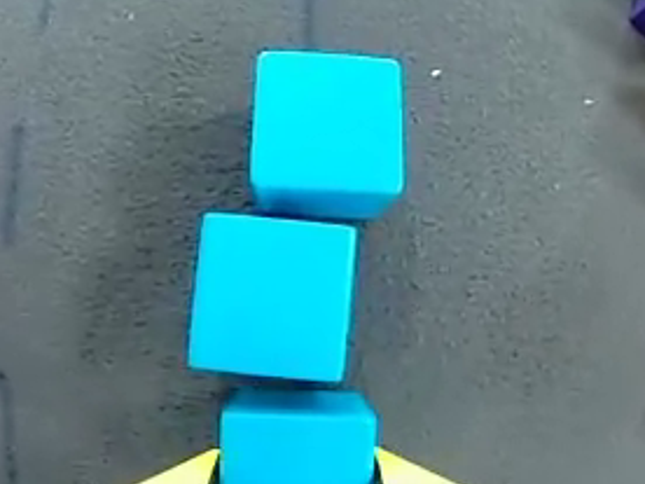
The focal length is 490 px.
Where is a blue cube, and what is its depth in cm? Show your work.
Location: (326, 120)
Edge pixels: (253, 136), (403, 136)
Size in pixels = 403 - 253 = 150 px
Real size: about 2.9 cm
Depth = focal length * real size / size in pixels = 490 * 2.9 / 150 = 9.5 cm
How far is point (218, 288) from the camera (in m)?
0.090
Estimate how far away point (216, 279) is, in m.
0.090
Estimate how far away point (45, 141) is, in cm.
12.1
